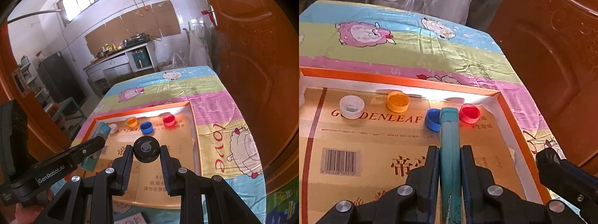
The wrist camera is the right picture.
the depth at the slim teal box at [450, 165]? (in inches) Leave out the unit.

4.2

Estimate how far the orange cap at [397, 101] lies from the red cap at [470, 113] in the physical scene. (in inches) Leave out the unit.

4.1

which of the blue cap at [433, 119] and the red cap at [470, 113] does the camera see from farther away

red cap

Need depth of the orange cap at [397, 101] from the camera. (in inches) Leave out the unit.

9.9

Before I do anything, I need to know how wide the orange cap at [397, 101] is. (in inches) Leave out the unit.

1.2

